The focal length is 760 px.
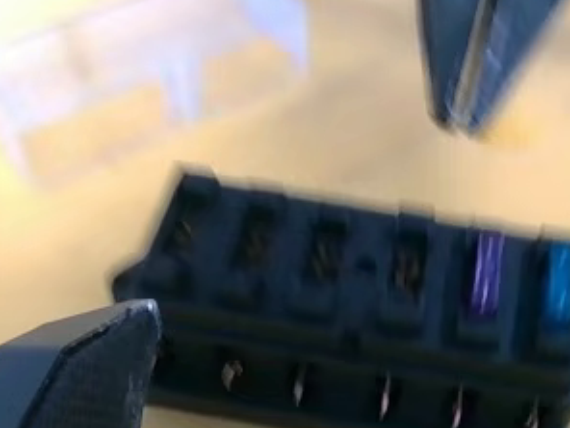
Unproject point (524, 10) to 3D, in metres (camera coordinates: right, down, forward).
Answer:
(0.034, -0.029, 0.106)

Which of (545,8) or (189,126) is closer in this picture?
(545,8)

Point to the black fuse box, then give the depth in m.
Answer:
(362,338), 0.143 m

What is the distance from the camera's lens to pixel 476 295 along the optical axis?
0.15 metres

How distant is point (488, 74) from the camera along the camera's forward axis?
112mm

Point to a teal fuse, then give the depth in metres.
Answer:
(555, 280), 0.146 metres

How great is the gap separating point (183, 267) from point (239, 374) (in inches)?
1.00

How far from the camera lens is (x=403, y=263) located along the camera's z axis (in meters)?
0.15

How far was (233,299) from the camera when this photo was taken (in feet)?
0.48

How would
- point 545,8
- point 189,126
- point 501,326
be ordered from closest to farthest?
point 545,8 → point 501,326 → point 189,126

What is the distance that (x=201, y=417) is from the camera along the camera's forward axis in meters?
0.17

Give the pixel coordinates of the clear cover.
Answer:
(137, 62)

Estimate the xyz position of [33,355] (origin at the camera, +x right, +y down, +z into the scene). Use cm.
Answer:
(-2.5, 1.4, 7.7)

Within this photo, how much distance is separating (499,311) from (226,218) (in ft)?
0.19

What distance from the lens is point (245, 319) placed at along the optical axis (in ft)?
0.48

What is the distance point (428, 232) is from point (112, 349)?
0.281 ft

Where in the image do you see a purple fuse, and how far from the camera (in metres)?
[486, 268], 0.150 metres

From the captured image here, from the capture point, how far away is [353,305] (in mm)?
147

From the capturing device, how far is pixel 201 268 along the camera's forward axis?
0.15 metres

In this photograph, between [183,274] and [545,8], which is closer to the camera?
[545,8]

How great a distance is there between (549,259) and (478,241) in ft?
0.05
